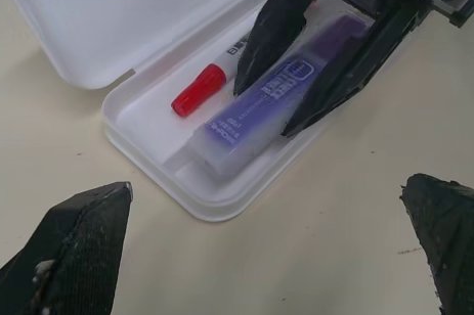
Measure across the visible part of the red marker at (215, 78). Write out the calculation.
Physical span ≈ 1.3 cm
Edges: (205, 68), (222, 85)
Apparent span = √((222 - 205)² + (85 - 68)²) = 24 px
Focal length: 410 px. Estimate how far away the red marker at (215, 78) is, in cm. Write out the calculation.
Distance from the camera = focal length · physical span / apparent span = 410 · 1.3 / 24 = 22.2 cm
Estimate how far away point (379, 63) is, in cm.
18.1
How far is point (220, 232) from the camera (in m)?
0.188
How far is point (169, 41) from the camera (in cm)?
23.0
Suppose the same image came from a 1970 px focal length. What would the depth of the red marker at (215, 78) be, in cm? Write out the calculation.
Distance from the camera = focal length · physical span / apparent span = 1970 · 1.3 / 24 = 106.7 cm
